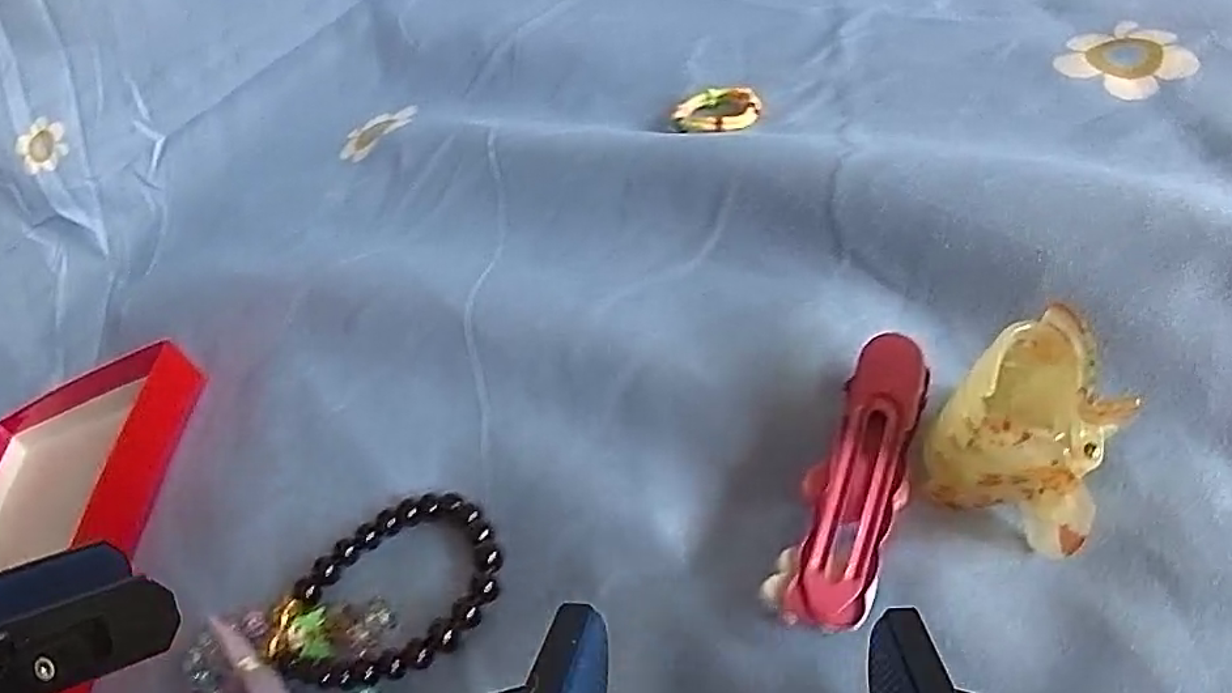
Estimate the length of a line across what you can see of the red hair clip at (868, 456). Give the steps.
Physical size ≈ 5.9 cm
Opposite edges: (806, 622), (913, 341)
Apparent size = √((913 - 806)² + (622 - 341)²) = 301 px
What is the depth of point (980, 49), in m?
0.240
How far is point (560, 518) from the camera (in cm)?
18.3
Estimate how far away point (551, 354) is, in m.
0.210
